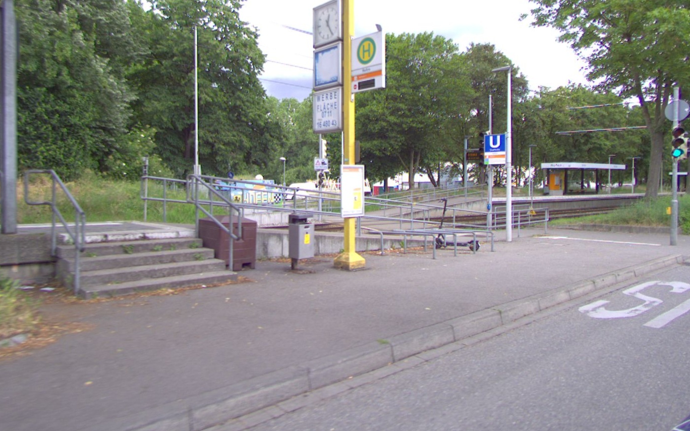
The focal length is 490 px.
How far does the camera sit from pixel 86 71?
1948 centimetres

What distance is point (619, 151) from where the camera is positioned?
63.6 m

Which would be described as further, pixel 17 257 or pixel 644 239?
pixel 644 239

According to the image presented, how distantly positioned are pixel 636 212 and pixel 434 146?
1685cm

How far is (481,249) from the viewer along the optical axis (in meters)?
12.3

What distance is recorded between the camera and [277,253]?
9680 mm

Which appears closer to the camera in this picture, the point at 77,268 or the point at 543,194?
the point at 77,268

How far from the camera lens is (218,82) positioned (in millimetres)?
26146

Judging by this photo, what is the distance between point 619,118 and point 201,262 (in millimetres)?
66384

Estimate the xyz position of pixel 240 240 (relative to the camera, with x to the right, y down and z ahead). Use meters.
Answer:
(-1.74, 0.40, 8.06)

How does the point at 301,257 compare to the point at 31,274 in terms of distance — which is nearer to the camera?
the point at 31,274

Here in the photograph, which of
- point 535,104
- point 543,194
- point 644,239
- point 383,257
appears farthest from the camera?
point 535,104

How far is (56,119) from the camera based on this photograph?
56.8 ft

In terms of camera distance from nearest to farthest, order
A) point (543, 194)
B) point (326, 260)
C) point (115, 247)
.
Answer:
point (115, 247), point (326, 260), point (543, 194)

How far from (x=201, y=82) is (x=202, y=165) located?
451cm

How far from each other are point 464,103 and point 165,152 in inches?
858

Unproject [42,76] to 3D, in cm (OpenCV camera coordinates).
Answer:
(-1109, -490, 1677)

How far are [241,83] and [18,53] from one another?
21908 mm

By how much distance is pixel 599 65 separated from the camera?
61.4 feet

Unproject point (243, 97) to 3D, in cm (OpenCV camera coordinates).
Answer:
(-550, -612, 2577)

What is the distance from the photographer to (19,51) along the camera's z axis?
6.81 m

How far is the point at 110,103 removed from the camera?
780 inches

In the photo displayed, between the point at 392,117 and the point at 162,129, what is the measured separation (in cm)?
1399
